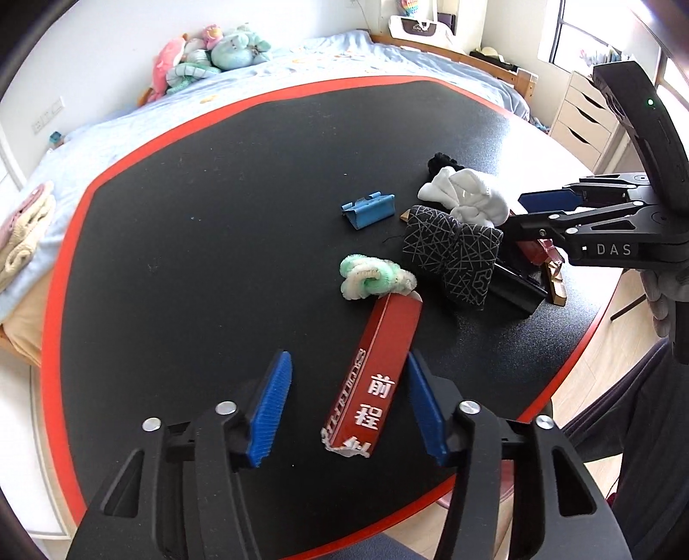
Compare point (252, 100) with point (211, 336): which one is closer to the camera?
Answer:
Looks like point (211, 336).
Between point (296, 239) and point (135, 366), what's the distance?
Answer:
Close to 13.4 cm.
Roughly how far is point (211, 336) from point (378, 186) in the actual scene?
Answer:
I'd say 15.8 cm.
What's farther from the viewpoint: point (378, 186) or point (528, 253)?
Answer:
The more distant is point (378, 186).
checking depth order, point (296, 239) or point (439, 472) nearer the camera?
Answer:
Closer: point (439, 472)
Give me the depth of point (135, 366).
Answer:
Approximately 11.9 cm.
